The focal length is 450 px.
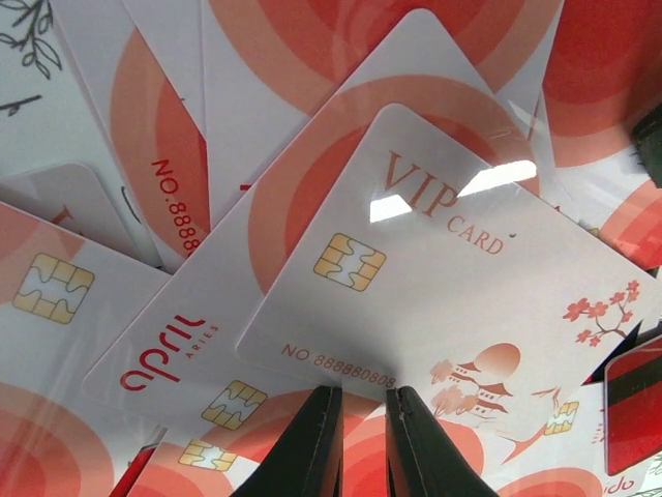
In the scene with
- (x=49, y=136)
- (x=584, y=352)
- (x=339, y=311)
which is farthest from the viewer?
(x=584, y=352)

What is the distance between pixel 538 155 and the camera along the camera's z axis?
0.261 feet

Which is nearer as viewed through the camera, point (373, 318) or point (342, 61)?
point (342, 61)

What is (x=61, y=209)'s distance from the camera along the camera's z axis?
69mm

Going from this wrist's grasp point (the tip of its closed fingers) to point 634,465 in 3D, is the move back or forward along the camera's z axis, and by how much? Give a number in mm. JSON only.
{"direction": "forward", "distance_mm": 45}

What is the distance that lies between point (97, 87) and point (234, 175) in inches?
0.85

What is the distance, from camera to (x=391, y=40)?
0.216ft

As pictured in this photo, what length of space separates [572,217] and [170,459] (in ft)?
0.32

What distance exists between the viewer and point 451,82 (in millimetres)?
70

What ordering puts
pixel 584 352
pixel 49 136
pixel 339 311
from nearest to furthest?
pixel 49 136 < pixel 339 311 < pixel 584 352

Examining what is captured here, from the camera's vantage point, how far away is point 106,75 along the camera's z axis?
0.203 feet

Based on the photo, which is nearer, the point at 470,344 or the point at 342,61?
the point at 342,61

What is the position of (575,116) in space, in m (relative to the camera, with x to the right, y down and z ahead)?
(0.044, -0.024, 0.077)

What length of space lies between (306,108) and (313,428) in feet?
0.17

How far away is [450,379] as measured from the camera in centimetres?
10.1

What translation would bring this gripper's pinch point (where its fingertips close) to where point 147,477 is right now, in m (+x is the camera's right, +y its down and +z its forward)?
(-0.047, 0.015, 0.003)

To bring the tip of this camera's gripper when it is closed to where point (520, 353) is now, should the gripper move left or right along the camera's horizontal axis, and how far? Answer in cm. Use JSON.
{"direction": "right", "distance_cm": 3.7}

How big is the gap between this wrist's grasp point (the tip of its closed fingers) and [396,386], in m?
0.008

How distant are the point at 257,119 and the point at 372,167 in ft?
0.07

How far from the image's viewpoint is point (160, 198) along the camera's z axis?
0.07 meters

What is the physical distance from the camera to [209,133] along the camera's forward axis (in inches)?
2.66

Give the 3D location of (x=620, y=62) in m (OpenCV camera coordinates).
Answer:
(0.050, -0.032, 0.074)

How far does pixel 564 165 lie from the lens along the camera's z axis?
3.21 inches

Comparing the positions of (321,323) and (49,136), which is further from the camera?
(321,323)

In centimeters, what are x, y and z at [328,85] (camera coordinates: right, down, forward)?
(0.0, -2.4, 6.7)

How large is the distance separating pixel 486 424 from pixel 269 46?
10.0 centimetres

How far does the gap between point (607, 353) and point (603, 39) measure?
7.6cm
